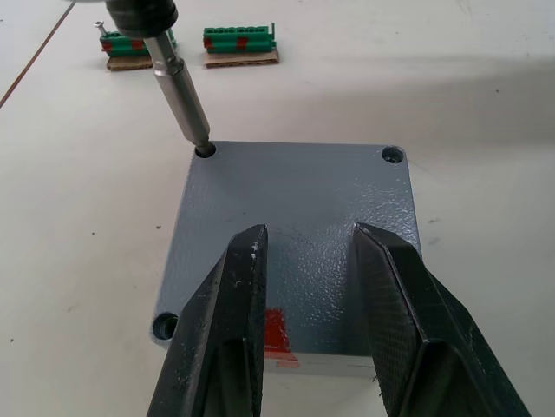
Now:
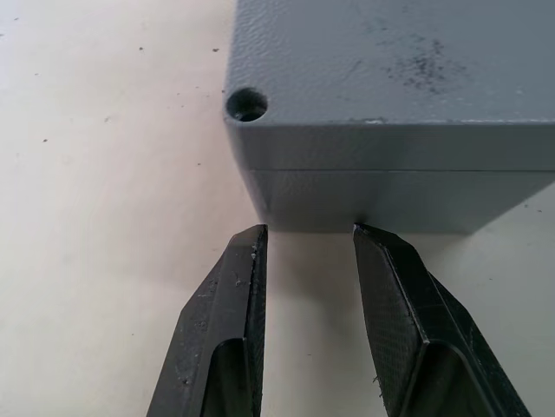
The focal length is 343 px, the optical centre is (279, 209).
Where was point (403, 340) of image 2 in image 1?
on the gripper
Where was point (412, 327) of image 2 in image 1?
on the gripper
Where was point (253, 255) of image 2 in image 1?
on the gripper
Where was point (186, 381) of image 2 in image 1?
on the gripper
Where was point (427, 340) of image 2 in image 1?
on the gripper
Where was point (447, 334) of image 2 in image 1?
on the gripper
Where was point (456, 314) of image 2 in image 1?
on the gripper
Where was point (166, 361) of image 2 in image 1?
on the gripper
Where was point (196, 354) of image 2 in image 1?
on the gripper
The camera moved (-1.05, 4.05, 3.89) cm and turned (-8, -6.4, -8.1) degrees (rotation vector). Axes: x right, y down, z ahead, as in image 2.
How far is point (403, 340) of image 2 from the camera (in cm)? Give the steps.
Match in image 1: it moves with the camera, so can't triangulate
Estimated depth ≈ 6.3 cm
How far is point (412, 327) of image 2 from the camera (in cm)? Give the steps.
Match in image 1: it moves with the camera, so can't triangulate
Estimated depth ≈ 6.0 cm
